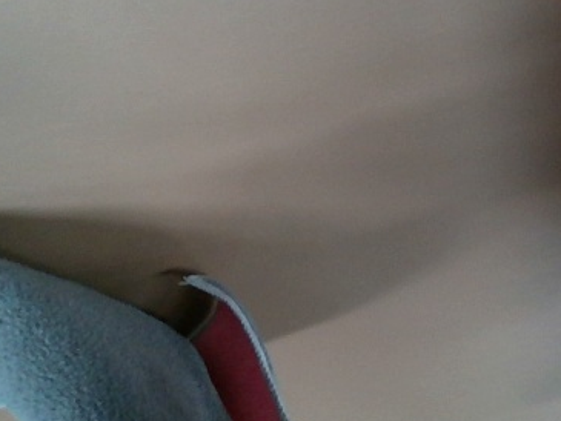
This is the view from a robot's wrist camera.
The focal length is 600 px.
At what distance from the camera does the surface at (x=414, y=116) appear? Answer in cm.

25.7 cm

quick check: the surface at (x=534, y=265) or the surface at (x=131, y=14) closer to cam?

The surface at (x=131, y=14)

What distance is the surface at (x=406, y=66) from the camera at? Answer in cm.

24.6 cm

